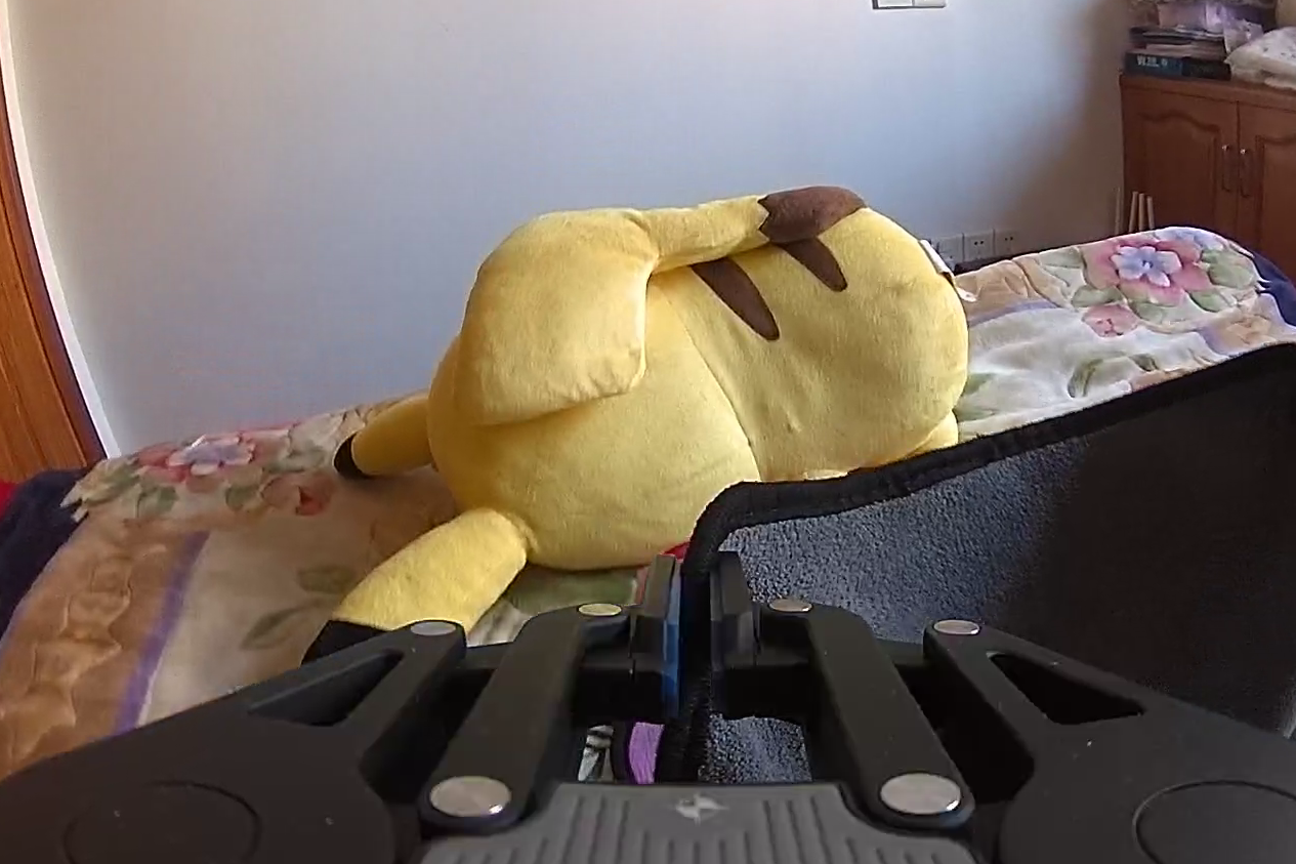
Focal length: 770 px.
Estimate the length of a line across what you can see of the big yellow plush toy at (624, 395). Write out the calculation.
True size ~ 21.8 cm
Edges: (557, 213), (679, 541)
Apparent size = sqrt((679 - 557)**2 + (541 - 213)**2) = 350 px
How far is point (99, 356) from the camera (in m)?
1.271
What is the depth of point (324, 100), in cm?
121.6
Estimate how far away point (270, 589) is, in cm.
46.9
